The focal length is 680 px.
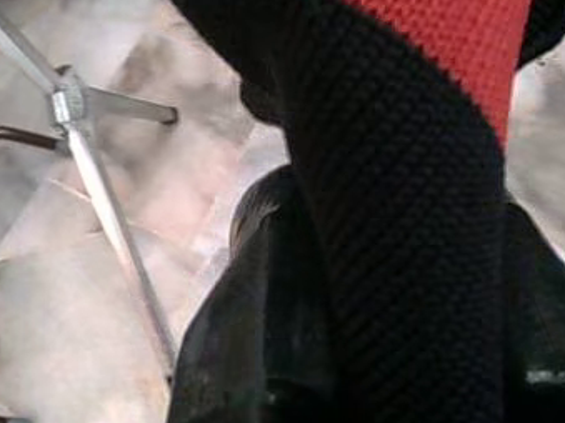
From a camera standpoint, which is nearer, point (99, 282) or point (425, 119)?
point (425, 119)

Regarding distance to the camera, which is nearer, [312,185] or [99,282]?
[312,185]

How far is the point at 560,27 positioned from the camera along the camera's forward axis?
0.09m

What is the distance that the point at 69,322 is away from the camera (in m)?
0.93

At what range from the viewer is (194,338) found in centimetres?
6.9

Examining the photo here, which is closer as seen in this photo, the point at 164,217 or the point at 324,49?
the point at 324,49

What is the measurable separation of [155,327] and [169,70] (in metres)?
0.53

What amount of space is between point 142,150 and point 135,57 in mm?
223

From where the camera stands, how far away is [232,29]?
0.210 ft

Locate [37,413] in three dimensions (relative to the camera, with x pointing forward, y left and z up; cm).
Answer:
(86.5, 31.8, -26.3)

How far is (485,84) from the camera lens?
0.06 meters

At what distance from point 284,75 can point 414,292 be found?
22mm

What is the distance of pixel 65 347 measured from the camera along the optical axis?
2.977 feet

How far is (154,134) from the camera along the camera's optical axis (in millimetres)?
1086

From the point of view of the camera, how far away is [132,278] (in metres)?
0.78

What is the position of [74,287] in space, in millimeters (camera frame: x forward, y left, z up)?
(956, 298, -108)

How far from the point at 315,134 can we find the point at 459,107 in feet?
0.04

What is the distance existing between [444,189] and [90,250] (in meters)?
0.98

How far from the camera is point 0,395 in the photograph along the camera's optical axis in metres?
0.89

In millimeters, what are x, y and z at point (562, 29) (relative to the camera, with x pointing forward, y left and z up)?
(86, -35, 23)
